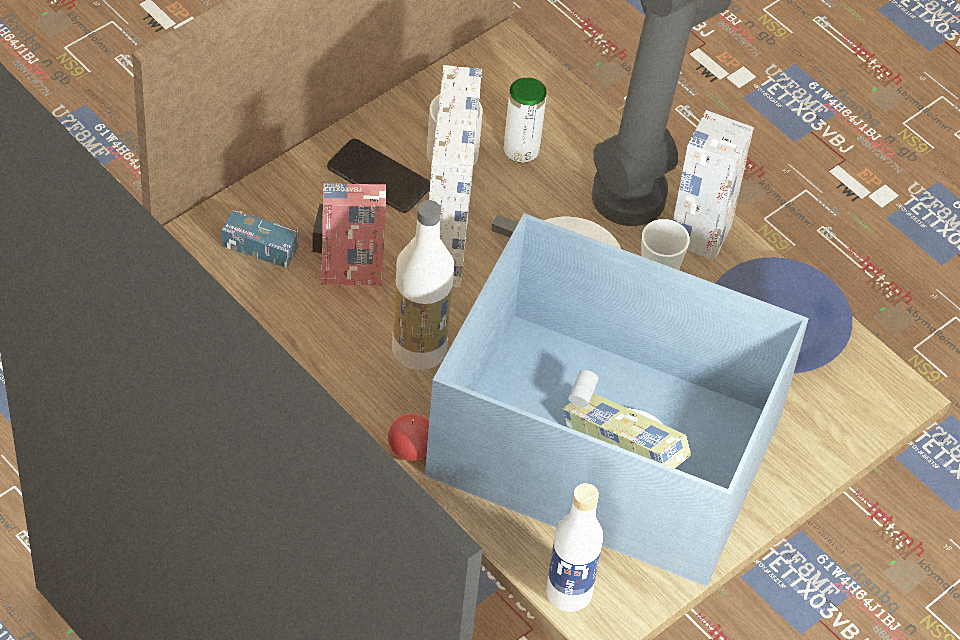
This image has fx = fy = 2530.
i need the depth for the cup seen at x=665, y=242
Approx. 11.6 ft.

Checking: how far is the phone seen at x=379, y=170 from the spot at x=645, y=186?
Approx. 1.3 ft.

Say the depth of the phone seen at x=379, y=170.
Approx. 12.0 ft.

What's the 3D distance the cup seen at x=665, y=242 to the box seen at x=628, y=430?
Approx. 1.2 ft.

